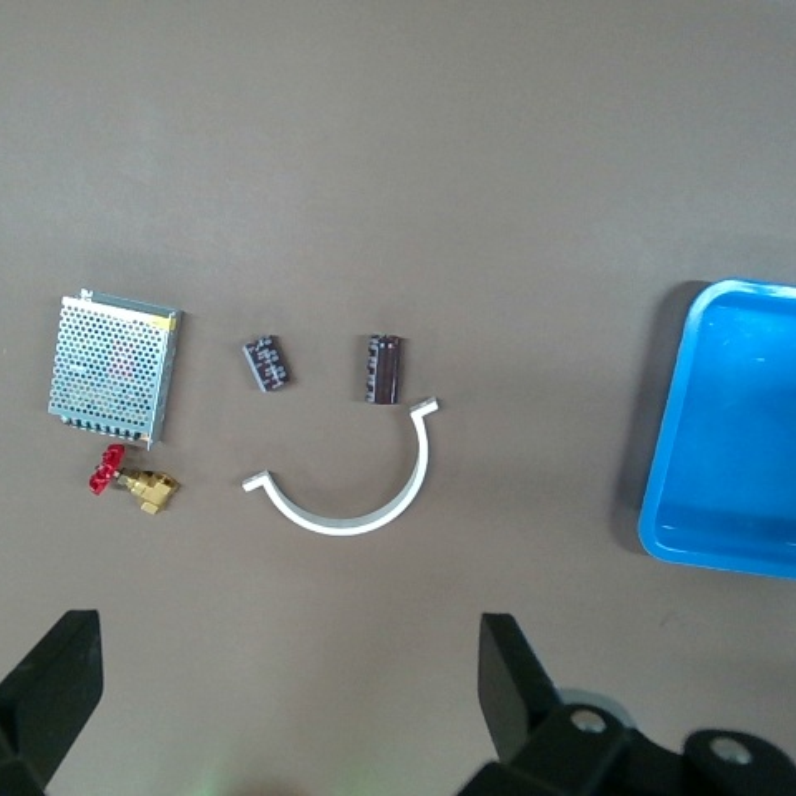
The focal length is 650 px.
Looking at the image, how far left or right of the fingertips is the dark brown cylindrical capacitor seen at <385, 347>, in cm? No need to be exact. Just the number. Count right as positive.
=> 6
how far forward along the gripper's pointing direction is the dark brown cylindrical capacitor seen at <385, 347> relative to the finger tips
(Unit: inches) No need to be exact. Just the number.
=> 17
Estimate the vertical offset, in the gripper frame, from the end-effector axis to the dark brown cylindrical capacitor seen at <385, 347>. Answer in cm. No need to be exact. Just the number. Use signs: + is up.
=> 8
